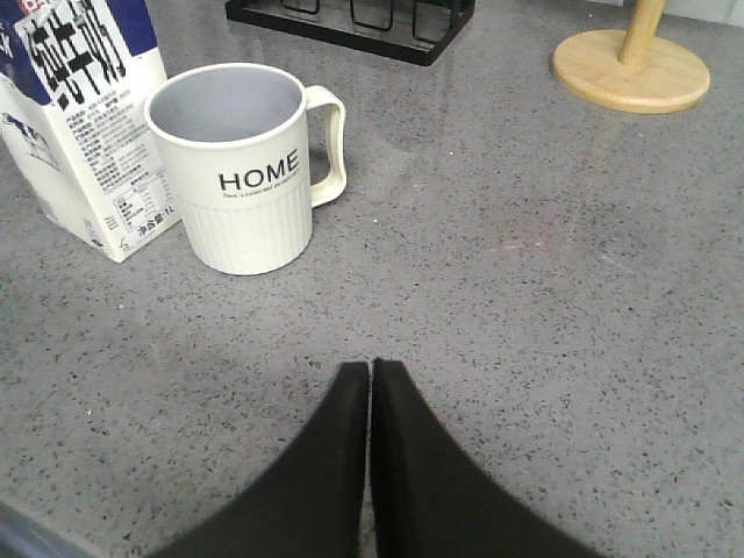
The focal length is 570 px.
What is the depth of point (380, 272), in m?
0.348
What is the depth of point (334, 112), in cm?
34.5
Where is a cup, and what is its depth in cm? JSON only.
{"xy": [228, 122], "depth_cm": 34.7}
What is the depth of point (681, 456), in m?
0.270
